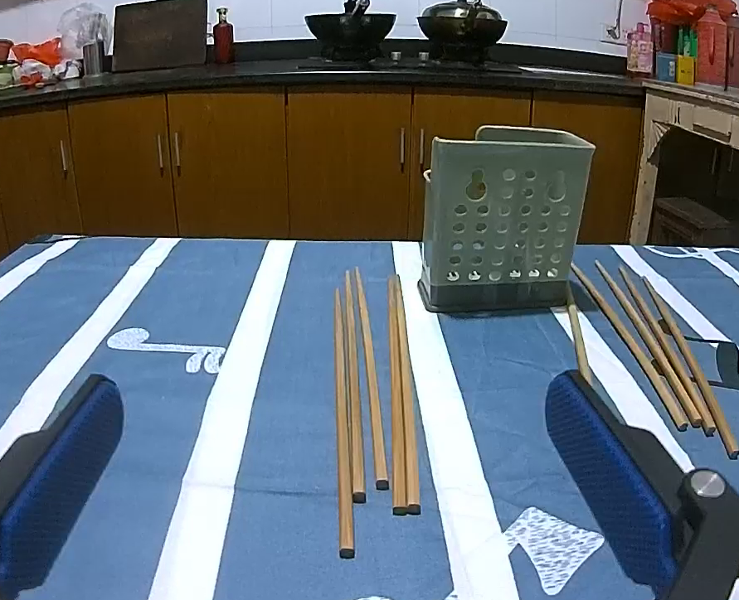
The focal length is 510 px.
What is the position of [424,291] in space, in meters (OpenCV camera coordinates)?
(0.048, -0.007, 0.447)

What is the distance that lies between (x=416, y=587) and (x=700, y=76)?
7.267 ft

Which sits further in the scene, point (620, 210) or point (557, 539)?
point (620, 210)

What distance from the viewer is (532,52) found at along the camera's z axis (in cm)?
187.3

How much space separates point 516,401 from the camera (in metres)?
0.321

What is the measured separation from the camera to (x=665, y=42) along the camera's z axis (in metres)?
1.730

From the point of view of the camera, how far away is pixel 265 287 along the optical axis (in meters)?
0.455

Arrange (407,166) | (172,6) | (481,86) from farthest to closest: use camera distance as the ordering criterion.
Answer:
(172,6) → (407,166) → (481,86)

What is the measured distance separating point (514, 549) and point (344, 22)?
161.5 centimetres

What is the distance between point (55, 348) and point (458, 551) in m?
0.320

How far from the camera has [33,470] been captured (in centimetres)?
7.6

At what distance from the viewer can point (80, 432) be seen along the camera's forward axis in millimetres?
93

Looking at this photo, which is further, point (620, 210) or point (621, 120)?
point (620, 210)

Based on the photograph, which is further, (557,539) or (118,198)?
(118,198)

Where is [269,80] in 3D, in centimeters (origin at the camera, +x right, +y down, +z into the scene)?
(-29.4, -65.0, 139.7)

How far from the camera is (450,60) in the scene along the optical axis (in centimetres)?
163.7

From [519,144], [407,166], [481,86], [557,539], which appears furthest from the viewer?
[407,166]

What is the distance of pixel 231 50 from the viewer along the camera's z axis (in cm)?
180.5

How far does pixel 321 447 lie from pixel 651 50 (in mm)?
2240

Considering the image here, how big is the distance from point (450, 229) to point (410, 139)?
3.899 ft

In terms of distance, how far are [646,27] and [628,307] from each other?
2.030 meters

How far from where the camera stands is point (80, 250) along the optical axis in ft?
1.672

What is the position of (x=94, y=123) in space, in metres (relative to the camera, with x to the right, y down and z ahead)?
(-0.905, -0.561, 1.424)
